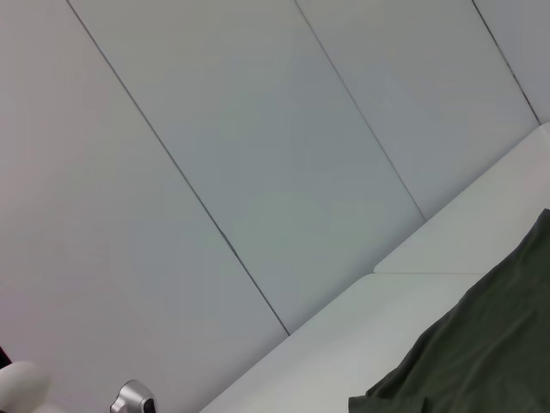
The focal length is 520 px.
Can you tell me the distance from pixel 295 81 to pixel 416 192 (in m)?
0.347

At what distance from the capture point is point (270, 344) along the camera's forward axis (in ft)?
3.177

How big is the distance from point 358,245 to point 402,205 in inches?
5.35

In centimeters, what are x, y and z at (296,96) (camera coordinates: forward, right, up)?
(103.5, 3.1, 22.2)

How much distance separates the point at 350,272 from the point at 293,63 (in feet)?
1.414

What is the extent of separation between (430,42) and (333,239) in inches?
19.19

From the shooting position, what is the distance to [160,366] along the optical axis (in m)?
0.904

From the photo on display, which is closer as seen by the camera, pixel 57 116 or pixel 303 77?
pixel 57 116

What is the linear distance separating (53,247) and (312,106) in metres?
0.545

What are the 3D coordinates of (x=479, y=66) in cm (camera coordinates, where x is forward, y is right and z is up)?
(117.8, 44.8, 31.8)

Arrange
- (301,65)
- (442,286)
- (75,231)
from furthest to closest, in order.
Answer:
(301,65)
(75,231)
(442,286)

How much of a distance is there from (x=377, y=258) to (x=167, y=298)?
16.78 inches

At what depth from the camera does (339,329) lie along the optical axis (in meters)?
0.848

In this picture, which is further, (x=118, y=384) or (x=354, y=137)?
(x=354, y=137)

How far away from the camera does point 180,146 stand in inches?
37.34

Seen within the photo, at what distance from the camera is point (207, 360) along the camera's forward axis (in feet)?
3.052

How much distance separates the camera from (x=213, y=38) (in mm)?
980

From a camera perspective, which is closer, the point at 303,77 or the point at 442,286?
the point at 442,286

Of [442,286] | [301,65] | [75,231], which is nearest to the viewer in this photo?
[442,286]

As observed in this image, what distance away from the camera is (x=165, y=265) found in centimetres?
92.2

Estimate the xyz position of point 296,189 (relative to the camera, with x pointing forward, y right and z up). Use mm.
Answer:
(1019, 31, 37)

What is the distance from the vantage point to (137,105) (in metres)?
0.925

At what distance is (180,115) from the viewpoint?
95.1 centimetres
